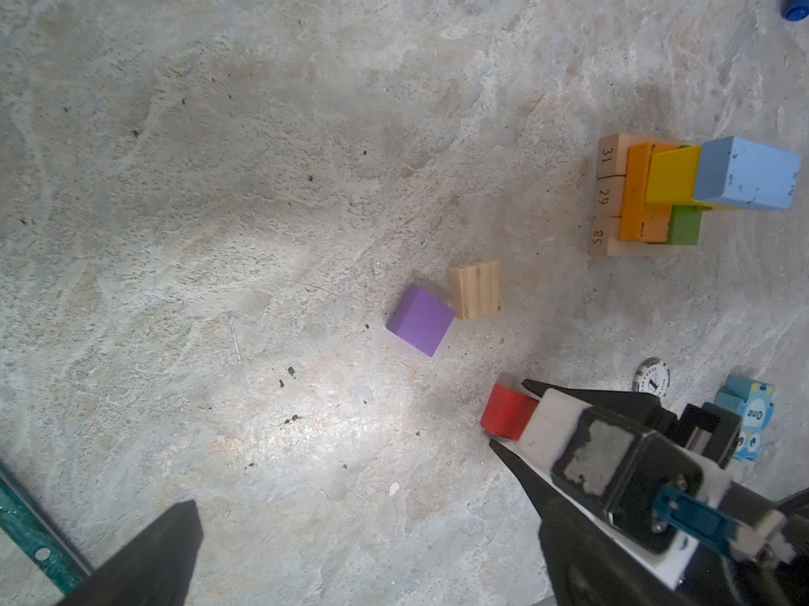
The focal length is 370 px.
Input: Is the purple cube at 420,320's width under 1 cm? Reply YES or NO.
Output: NO
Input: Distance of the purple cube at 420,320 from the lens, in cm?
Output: Maybe 21.6 cm.
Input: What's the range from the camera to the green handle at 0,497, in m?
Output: The depth is 0.166 m.
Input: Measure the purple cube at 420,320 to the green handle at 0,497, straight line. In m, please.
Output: Approximately 0.214 m.
